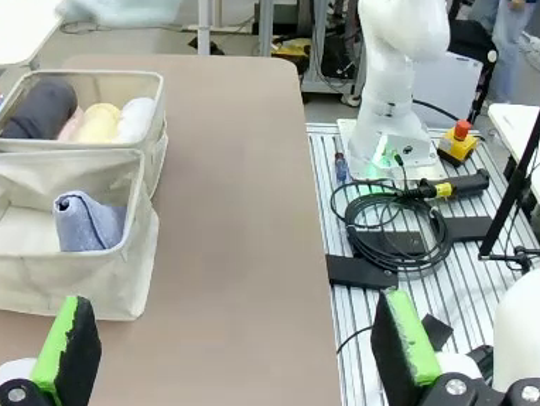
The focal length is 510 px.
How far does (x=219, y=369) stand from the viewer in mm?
633

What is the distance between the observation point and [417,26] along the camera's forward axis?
36.05 inches

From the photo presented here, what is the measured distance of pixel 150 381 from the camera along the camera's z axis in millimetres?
610

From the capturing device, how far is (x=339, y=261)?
0.96 metres

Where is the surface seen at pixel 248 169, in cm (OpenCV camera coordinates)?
(-3.9, -6.1, 92.9)

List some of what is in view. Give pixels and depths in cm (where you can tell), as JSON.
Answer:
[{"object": "white roll", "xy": [137, 118]}, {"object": "light blue folded towel", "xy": [89, 222], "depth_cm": 58.3}]

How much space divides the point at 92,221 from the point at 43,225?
237mm

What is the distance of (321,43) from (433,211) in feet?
5.85

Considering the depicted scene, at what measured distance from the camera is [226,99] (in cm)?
110.0

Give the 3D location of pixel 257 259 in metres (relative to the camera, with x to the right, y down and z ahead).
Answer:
(-0.018, 0.086, 0.775)

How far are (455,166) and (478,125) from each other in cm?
158.9

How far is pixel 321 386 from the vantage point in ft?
2.06

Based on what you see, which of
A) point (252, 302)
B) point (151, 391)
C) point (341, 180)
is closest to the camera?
point (151, 391)

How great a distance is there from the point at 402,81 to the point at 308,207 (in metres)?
0.40

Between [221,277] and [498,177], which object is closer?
[221,277]

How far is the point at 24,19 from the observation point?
4.703 feet

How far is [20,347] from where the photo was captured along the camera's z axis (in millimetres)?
617

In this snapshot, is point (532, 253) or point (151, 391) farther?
point (532, 253)
